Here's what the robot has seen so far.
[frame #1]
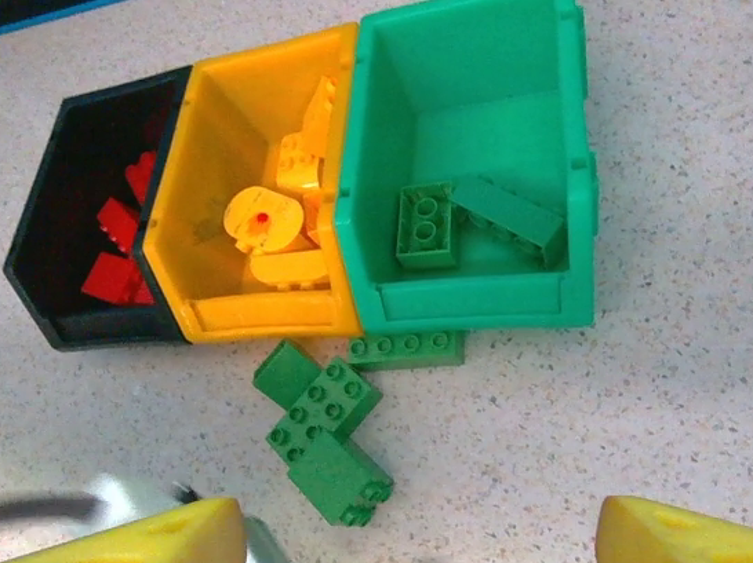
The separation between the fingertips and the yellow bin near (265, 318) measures 24.1 centimetres.
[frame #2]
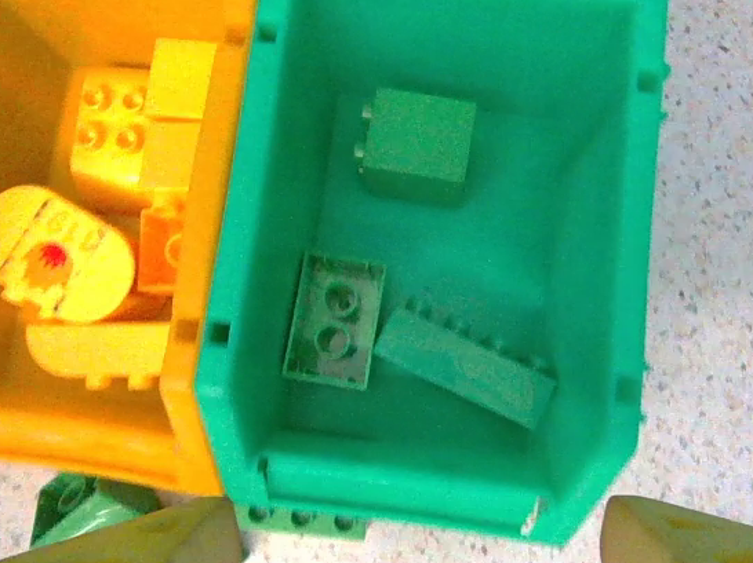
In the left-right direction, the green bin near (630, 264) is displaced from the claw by 5.9 centimetres to the right.
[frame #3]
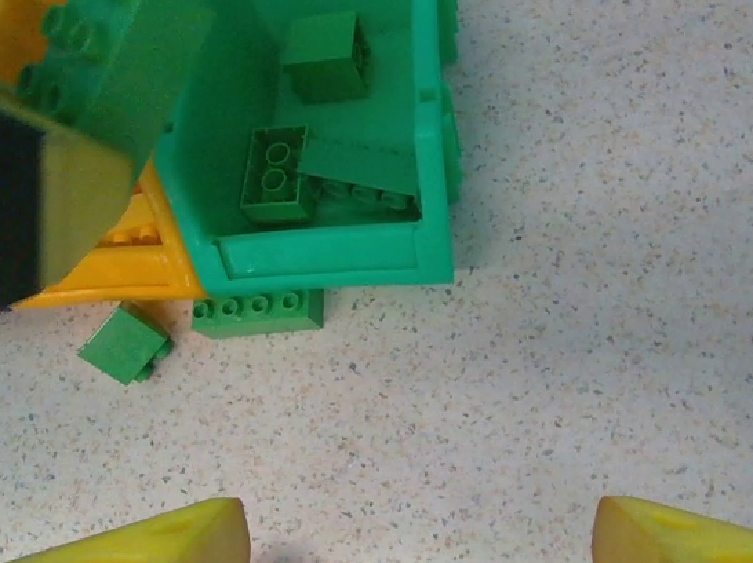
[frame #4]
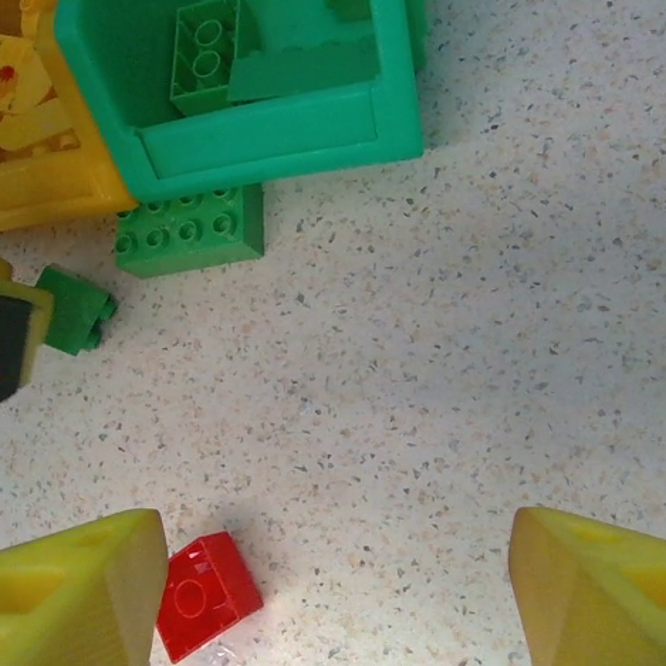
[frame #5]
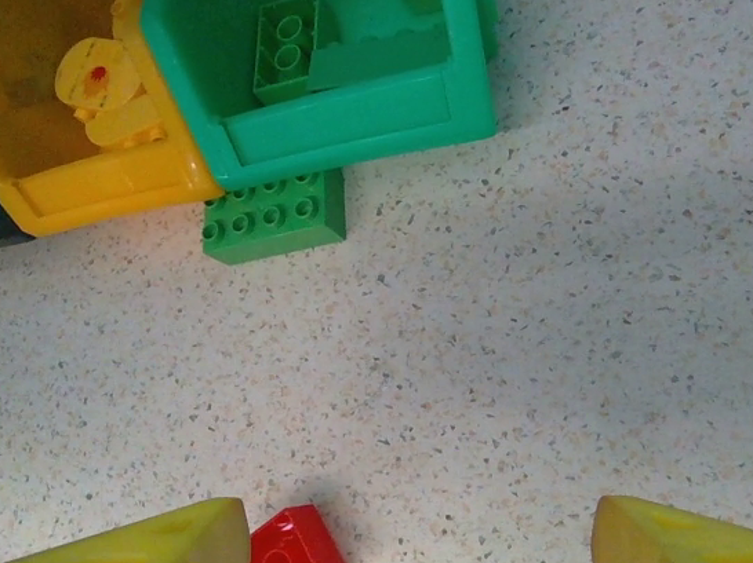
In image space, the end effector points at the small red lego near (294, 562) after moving down.
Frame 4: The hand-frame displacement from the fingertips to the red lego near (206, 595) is 4.5 centimetres to the left, 9.7 centimetres down and 6.5 centimetres forward.
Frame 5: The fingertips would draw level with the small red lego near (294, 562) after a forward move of 6.7 centimetres.
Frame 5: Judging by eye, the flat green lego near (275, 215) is 23.2 centimetres from the camera.
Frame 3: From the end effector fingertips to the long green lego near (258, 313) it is 18.5 centimetres.
